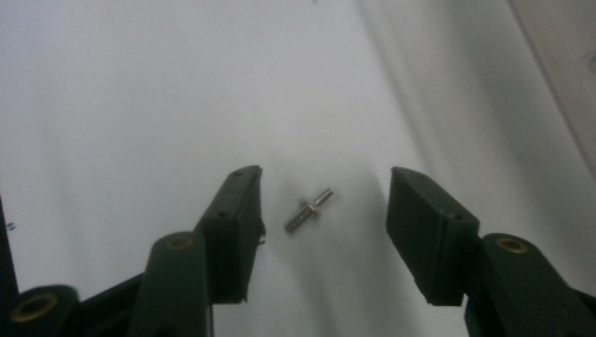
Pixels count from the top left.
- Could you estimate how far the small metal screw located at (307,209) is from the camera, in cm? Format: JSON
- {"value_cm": 11.6}
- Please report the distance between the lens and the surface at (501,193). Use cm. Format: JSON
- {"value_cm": 11.6}
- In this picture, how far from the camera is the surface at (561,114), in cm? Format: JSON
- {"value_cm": 12.0}
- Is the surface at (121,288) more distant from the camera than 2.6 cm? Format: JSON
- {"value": true}
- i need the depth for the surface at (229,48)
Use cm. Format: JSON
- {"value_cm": 12.7}
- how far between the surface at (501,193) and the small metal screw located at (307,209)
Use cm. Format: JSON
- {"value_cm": 7.5}
